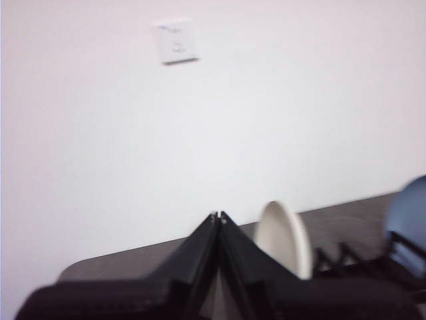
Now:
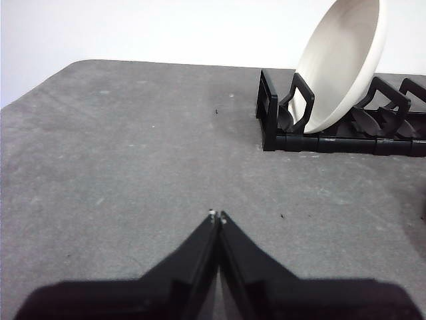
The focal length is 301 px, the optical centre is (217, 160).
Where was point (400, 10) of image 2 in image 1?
[320, 159]
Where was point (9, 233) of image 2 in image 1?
out of view
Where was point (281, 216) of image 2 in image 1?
out of view
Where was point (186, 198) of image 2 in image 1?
out of view
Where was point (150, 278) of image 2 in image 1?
on the gripper
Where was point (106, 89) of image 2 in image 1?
hidden
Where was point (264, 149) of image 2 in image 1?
out of view
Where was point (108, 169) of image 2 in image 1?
out of view
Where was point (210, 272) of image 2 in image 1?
on the gripper
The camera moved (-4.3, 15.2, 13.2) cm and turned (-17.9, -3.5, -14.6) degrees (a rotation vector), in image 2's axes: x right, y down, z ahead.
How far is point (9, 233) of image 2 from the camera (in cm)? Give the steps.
Match in image 1: out of view, so can't triangulate
Depth ≈ 27.3 cm
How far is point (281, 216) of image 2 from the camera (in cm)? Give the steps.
Match in image 1: out of view, so can't triangulate
Depth ≈ 30.7 cm
